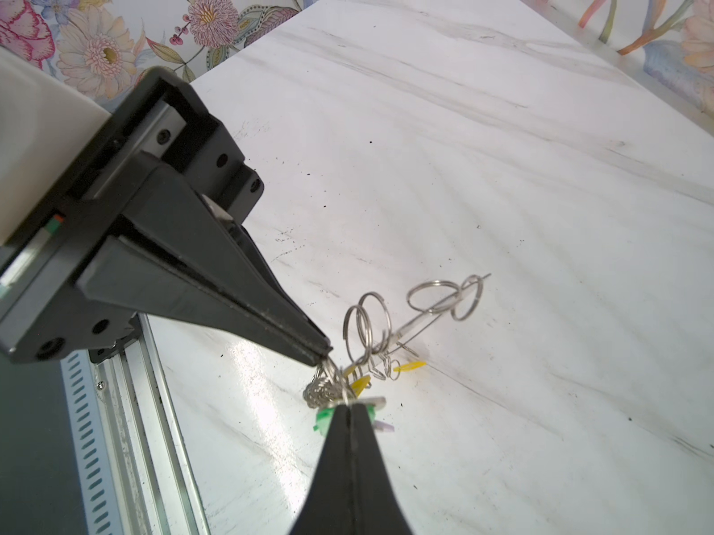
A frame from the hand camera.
1. hey which is further back, the spot at <130, 437> or the spot at <159, 171>
the spot at <130, 437>
2. hey which is further back, the spot at <467, 367> or the spot at <69, 26>
the spot at <69, 26>
3. hey which is further back, the spot at <681, 197> or the spot at <190, 75>
the spot at <190, 75>
4. What's the z-distance of the spot at <415, 244> from the camera?
37.5 cm
5. I want to know how far the spot at <190, 75> is from the spot at <130, 437>.
58.1 cm
6. distance the spot at <467, 367> and the spot at <415, 244>
14.2 cm
